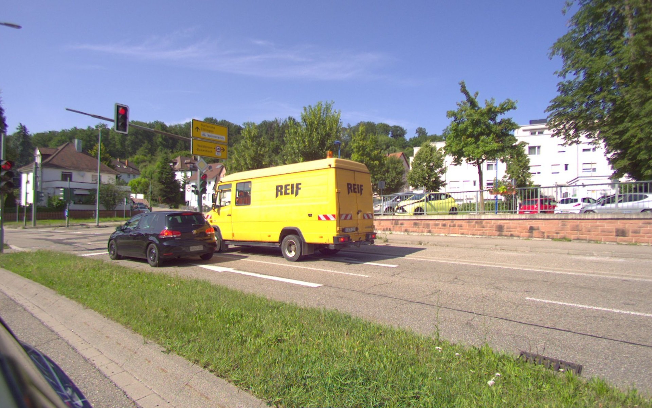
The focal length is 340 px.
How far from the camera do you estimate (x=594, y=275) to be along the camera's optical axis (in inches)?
274

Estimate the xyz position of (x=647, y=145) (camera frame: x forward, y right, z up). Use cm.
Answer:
(2109, 2030, 348)

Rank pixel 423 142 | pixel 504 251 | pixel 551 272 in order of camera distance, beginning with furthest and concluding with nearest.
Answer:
pixel 423 142
pixel 504 251
pixel 551 272

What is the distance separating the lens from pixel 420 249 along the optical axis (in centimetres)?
1158

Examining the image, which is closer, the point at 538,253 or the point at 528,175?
the point at 538,253

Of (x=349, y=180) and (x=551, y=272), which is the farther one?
(x=349, y=180)

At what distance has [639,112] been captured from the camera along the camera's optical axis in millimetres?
22053

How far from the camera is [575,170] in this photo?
4651cm

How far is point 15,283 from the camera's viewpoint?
6667 millimetres

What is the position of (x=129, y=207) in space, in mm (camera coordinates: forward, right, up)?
(54821, -31032, -709)

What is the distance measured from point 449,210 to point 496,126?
16.2ft

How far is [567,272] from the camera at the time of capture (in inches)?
285

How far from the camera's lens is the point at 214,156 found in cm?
1966

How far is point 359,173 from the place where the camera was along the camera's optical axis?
31.8 ft

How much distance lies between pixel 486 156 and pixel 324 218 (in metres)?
10.7

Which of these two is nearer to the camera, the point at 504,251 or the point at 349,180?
the point at 349,180

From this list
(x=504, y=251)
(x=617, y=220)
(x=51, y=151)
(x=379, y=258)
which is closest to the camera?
(x=379, y=258)

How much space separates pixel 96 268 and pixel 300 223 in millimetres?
4879

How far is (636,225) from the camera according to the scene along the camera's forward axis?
36.6 feet

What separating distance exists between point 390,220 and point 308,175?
875 cm

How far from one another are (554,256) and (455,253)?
2499mm

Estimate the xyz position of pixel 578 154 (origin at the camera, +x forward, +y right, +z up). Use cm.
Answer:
(4636, 3523, 640)

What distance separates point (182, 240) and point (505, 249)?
995cm
